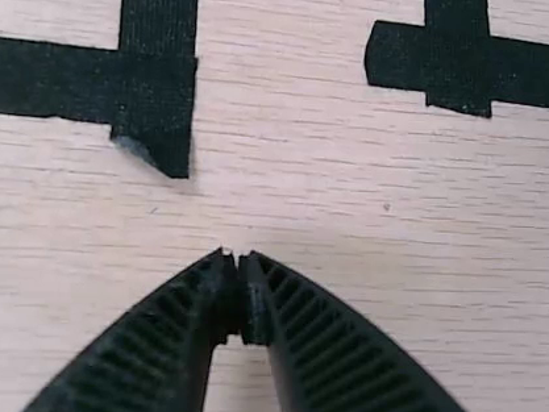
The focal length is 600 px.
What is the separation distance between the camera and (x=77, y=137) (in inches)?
5.55

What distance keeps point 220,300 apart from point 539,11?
0.397 feet

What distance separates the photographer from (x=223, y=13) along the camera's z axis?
0.151 meters

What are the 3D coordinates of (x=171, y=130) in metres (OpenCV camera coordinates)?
(-0.025, -0.018, 0.144)

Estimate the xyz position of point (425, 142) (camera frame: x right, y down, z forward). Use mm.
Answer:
(39, -16, 154)

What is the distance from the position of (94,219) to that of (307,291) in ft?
0.180

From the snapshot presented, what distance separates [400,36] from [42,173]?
96 millimetres

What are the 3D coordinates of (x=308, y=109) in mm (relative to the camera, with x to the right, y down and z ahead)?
(9, -24, 151)

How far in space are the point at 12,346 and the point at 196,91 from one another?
71 millimetres

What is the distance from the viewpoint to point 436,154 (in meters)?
0.154

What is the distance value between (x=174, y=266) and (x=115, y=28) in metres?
0.060

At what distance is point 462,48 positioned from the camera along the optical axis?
0.524 ft

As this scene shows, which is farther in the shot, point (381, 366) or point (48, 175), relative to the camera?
point (48, 175)

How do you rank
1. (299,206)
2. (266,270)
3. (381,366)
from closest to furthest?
1. (381,366)
2. (266,270)
3. (299,206)

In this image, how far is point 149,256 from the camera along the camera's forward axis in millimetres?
140

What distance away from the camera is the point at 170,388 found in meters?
0.092

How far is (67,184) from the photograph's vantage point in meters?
0.139

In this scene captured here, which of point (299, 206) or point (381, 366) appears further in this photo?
point (299, 206)

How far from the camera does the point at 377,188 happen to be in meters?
0.150

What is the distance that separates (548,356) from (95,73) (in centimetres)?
13.2

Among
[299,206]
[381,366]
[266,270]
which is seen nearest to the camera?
[381,366]

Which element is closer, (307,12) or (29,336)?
(29,336)

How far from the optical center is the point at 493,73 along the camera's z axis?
16.0 centimetres
